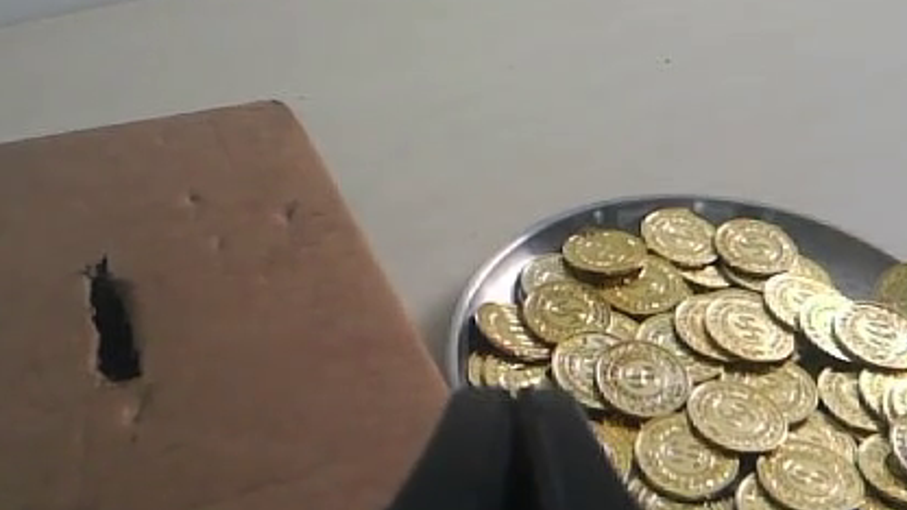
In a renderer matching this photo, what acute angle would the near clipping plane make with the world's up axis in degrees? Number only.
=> 38
